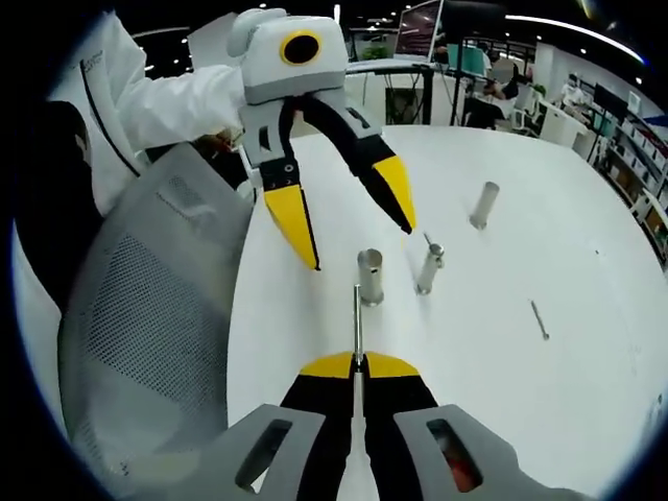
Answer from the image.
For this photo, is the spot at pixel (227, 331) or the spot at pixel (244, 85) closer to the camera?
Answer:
the spot at pixel (244, 85)
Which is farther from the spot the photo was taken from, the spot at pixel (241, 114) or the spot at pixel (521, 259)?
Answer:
the spot at pixel (521, 259)
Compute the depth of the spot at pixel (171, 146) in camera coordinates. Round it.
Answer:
roughly 20cm
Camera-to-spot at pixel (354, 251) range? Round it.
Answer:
roughly 26cm
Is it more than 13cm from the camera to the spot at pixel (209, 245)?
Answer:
yes
